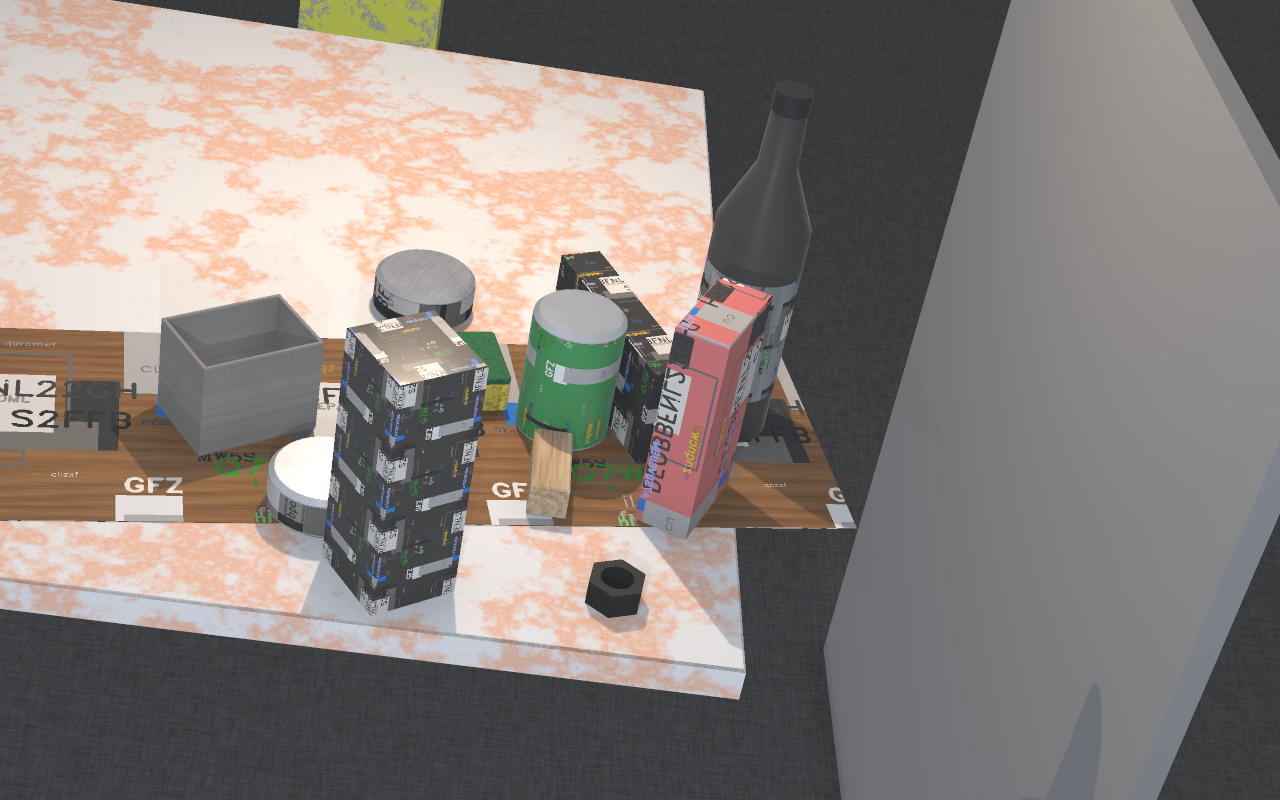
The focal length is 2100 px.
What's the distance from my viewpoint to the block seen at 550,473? 1.58 m
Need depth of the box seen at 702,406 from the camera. 1.53 m
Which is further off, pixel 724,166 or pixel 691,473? Pixel 724,166
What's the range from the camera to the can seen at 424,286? 1.76 m
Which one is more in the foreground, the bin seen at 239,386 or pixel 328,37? The bin seen at 239,386
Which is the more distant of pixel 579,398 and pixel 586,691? Pixel 586,691
